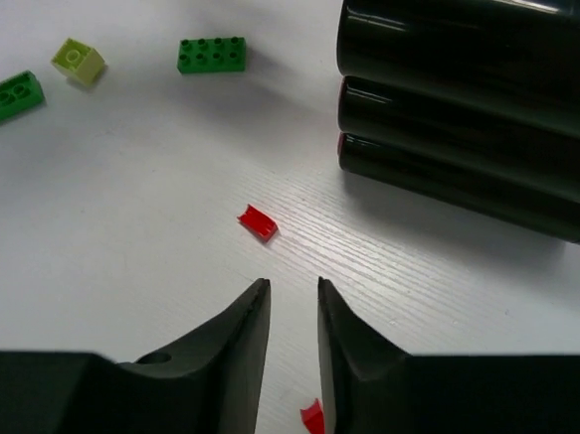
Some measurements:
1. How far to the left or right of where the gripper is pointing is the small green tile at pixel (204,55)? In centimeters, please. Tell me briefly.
9.5 centimeters left, more or less.
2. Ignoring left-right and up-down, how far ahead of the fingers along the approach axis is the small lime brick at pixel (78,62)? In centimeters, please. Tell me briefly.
28.3 centimeters forward.
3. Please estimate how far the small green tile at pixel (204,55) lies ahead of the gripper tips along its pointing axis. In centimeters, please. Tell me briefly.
Close to 28.5 centimeters.
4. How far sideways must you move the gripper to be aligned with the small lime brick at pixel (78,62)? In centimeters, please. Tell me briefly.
For the small lime brick at pixel (78,62): 21.6 centimeters left.
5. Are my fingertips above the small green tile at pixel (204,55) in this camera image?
No.
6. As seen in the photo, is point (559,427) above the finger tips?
No.
